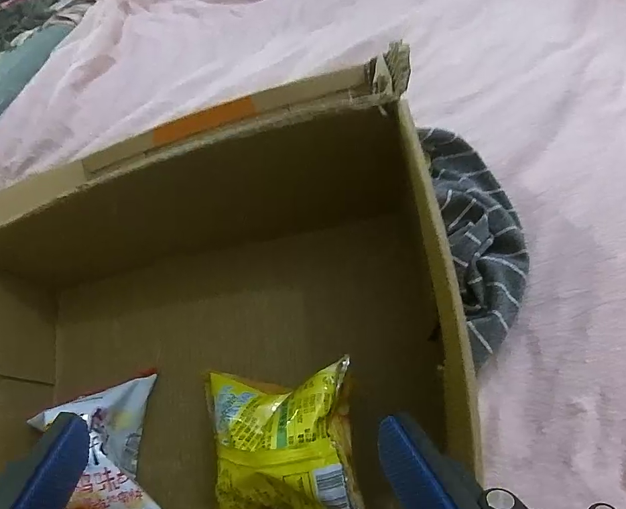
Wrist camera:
**What is the direct line distance between the open cardboard box located at (182, 221) and the yellow snack bag located at (284, 455) (millimetres)? Use a full sentence.**
Going straight from the open cardboard box located at (182, 221) to the yellow snack bag located at (284, 455) covers 136 mm.

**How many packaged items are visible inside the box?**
Two packages.

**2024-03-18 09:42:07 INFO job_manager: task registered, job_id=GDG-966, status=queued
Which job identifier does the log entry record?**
GDG-966

**Depth reading at the open cardboard box located at (182, 221) (millimetres)? Use a full sentence.**
From where the picture was taken, the open cardboard box located at (182, 221) is about 223 mm away.

**Is the point at (574, 421) more distant from the camera than 120 mm? Write 1 for yes and 0 for no.**
1

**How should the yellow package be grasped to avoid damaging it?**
It should be grasped gently, without squeezing hard, so that the package does not burst and its contents are not crushed.

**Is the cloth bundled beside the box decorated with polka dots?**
No, the cloth beside the box has light stripes rather than polka dots.

**Which one is more in the foreground, the yellow snack bag located at (284, 455) or the point at (334, 238)? Use a full sentence.**
Looking at the yellow snack bag located at (284, 455) and the point at (334, 238), the camera sits closer to the yellow snack bag located at (284, 455).

